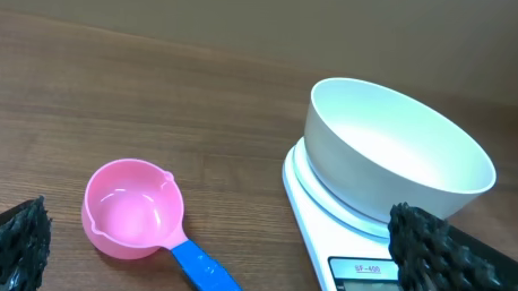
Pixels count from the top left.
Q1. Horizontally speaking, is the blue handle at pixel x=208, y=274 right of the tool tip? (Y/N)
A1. N.

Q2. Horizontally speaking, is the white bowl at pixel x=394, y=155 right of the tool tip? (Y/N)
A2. Y.

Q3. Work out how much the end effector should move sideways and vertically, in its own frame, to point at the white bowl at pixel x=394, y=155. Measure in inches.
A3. Right by 7.0 in, down by 6.4 in.

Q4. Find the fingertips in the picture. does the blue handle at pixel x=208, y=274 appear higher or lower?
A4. Lower.

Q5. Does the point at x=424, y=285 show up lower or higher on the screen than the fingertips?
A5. Lower.

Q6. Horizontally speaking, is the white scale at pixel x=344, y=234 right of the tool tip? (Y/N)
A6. Y.

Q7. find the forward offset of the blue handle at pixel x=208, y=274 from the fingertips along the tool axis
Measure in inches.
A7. Around 3.8 in.

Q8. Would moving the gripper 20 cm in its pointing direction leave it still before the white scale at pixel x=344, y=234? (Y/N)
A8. N.

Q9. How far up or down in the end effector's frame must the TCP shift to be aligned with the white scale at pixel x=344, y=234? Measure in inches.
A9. Down by 6.7 in.

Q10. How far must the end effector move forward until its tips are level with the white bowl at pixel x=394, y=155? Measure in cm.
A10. Around 25.3 cm.

